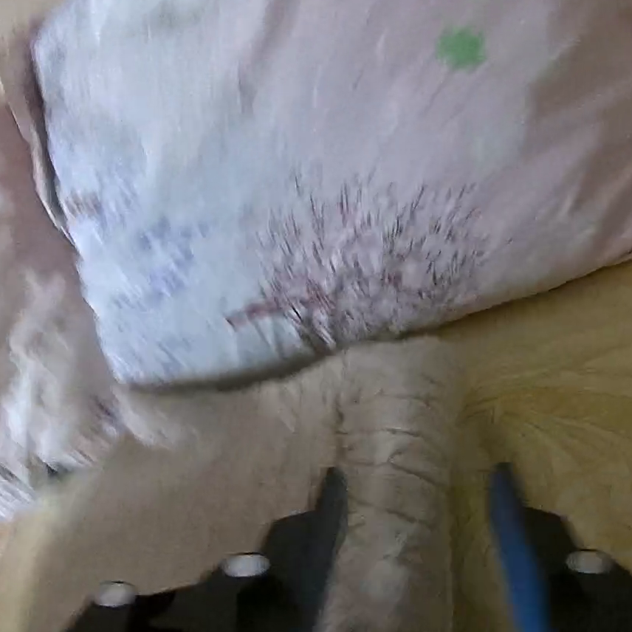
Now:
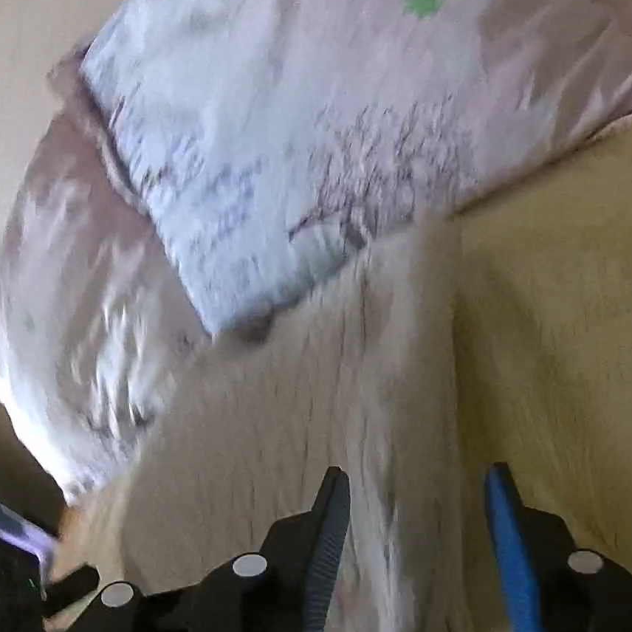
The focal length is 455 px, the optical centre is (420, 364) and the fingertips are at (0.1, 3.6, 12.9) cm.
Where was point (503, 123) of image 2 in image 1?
[531, 233]
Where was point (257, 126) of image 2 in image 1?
[210, 172]
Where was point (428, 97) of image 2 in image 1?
[443, 180]
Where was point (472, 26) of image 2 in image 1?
[518, 95]
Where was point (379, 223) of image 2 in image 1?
[348, 332]
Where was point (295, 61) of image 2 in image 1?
[274, 95]
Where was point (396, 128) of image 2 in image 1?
[393, 215]
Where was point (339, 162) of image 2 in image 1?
[309, 244]
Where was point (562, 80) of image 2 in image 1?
[611, 187]
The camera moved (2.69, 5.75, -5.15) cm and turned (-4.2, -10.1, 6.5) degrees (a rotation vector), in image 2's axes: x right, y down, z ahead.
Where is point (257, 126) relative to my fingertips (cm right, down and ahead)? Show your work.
In image 1: (210, 172)
Lens distortion: too large to triangulate
Depth ~ 25.7 cm
Right of the camera ~ -10.8 cm
Down from the camera ~ -15.7 cm
From the fingertips = (right, down, depth) - fingertips = (-10.8, -15.7, 25.7) - (0.1, 3.6, 12.9) = (-10.9, -19.3, 12.8) cm
If I closed now, would that point be between the fingertips? no
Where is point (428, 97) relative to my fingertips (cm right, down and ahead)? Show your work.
In image 1: (443, 180)
Lens distortion: significant, but it mostly cancels in the depth
Without the rotation = (443, 180) rotated by (4.2, 10.1, -6.5) degrees = (503, 129)
Disparity in x = 503 - 428 = 75 px
Pixels from centre = 503 - 420 = 83 px
Depth = (focal length * move right - pixels from centre * move ahead) / disparity = (455 * 2.69 - 83 * (-5.15)) / 75 = (1223.95 - (-427.45)) / 75 = 1651.4 / 75 = 22.0 cm
Right of the camera ~ 0.5 cm
Down from the camera ~ -14.8 cm
From the fingertips = (right, down, depth) - fingertips = (0.5, -14.8, 22.0) - (0.1, 3.6, 12.9) = (0.4, -18.4, 9.1) cm
If I closed now, would that point be between the fingertips? no
